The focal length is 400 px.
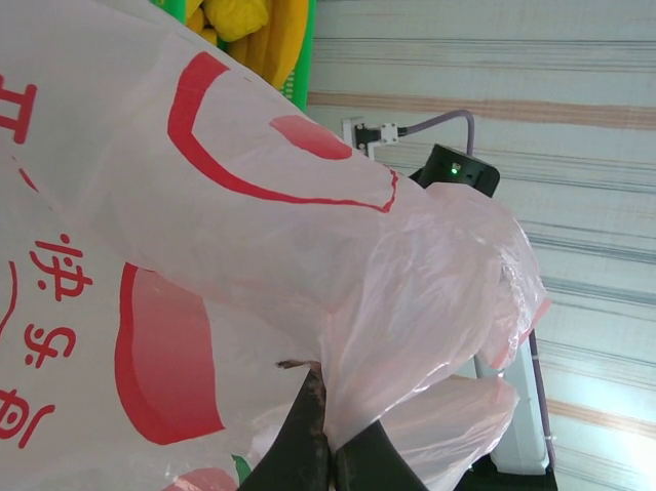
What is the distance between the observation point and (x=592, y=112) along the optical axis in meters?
0.67

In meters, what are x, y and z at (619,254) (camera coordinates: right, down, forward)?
(0.497, 0.016, 0.681)

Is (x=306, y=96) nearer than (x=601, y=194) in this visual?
Yes

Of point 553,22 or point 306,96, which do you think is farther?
point 553,22

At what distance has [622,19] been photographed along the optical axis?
648mm

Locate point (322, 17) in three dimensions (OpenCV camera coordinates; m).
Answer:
(-0.010, -0.456, 0.793)

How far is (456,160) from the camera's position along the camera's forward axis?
1.234ft

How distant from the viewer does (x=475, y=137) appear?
2.416 feet

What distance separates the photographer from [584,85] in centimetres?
67.4

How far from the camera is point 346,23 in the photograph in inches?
30.76

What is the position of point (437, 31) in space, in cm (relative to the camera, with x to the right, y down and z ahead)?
(20.3, -39.6, 73.4)

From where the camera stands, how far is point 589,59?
2.194ft

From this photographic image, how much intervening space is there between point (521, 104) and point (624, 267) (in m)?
0.33

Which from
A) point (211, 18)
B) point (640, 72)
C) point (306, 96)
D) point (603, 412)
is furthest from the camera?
point (603, 412)

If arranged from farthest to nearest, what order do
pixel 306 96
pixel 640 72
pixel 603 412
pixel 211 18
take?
pixel 603 412
pixel 640 72
pixel 306 96
pixel 211 18

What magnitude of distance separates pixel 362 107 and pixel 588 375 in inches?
25.56

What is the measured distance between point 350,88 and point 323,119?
0.261 feet

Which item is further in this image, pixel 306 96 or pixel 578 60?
pixel 578 60

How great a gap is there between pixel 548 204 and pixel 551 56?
10.00 inches

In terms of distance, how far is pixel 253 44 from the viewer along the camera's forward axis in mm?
474

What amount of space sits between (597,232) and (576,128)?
182mm

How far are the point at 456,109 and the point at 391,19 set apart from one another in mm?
212

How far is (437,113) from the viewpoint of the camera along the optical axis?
75.1cm
